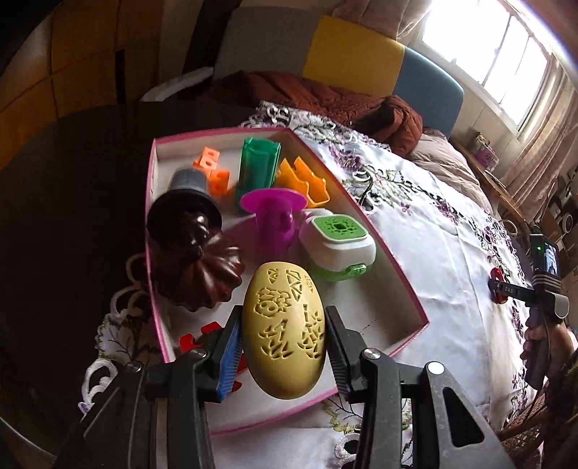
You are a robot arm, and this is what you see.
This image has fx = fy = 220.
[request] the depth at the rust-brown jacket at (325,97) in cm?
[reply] ~60.0 centimeters.
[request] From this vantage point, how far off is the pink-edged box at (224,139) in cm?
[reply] ~25.6 centimeters.
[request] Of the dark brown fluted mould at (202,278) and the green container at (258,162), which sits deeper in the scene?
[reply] The green container.
